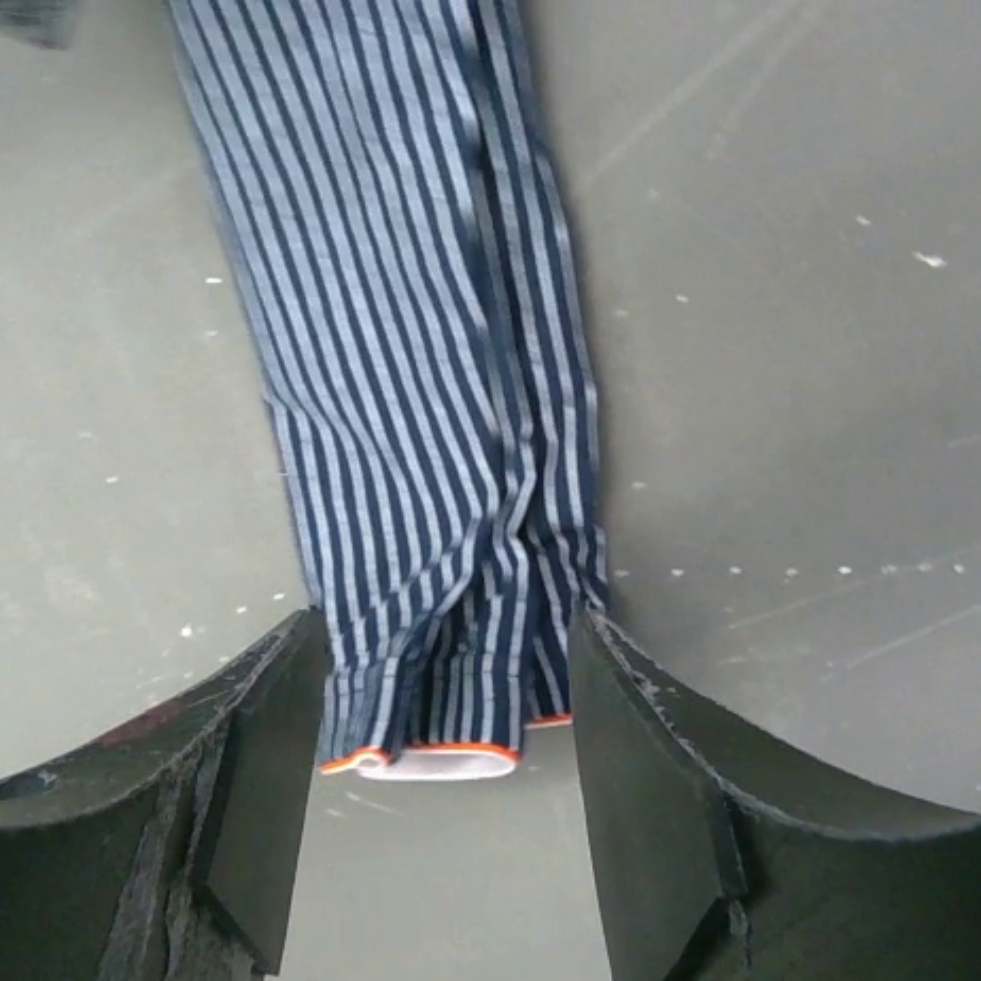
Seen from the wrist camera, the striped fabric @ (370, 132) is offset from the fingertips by 0.021 meters left.
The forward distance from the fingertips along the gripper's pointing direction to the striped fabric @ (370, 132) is 0.132 meters.
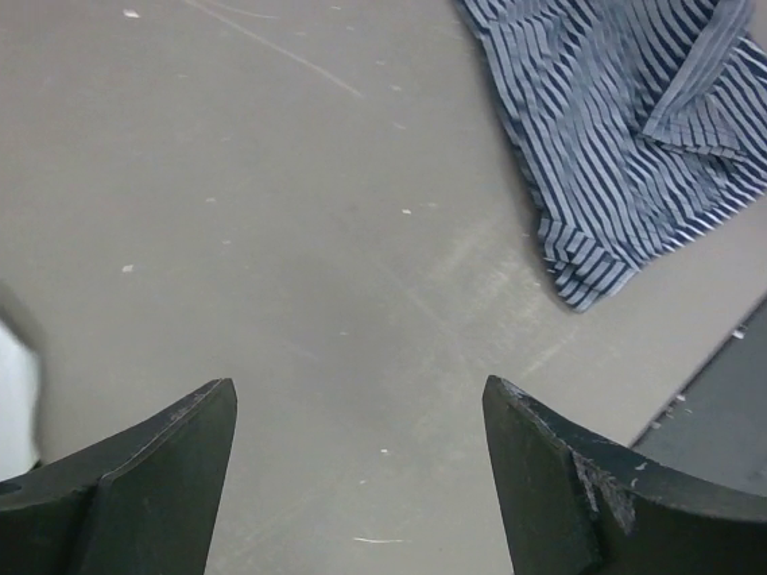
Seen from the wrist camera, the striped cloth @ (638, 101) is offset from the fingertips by 0.170 meters right.
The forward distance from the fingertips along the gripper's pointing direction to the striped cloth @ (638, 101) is 0.227 meters.
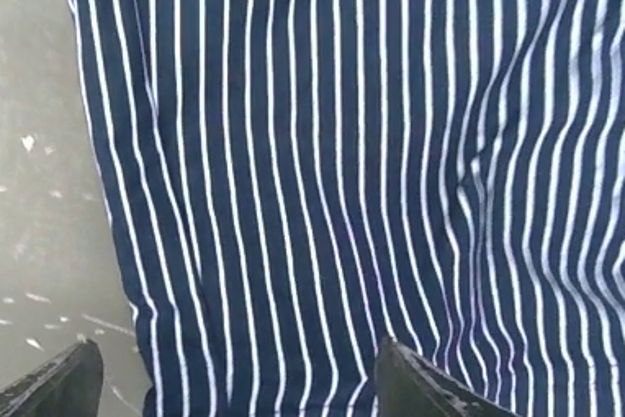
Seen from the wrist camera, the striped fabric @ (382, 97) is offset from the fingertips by 0.039 meters right.
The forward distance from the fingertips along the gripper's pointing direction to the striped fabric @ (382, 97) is 0.070 meters.
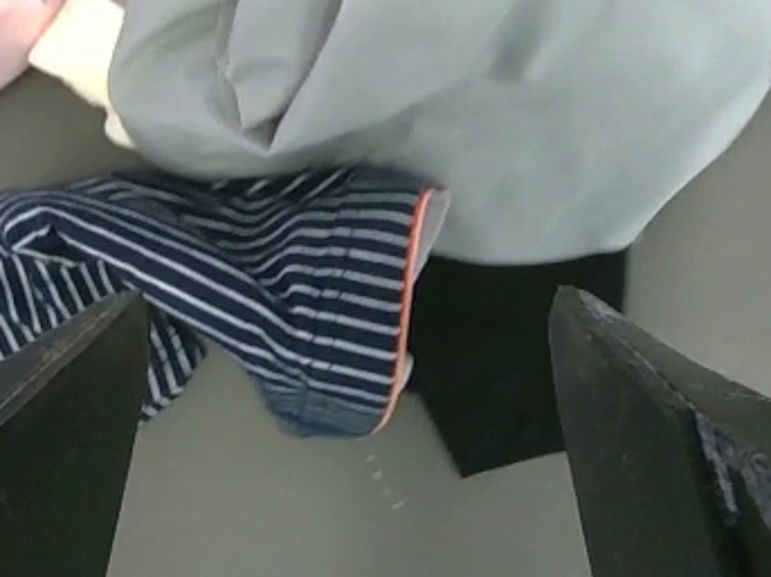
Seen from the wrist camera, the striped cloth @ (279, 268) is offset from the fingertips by 0.019 meters left.
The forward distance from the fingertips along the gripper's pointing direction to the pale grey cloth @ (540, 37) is 0.124 meters.
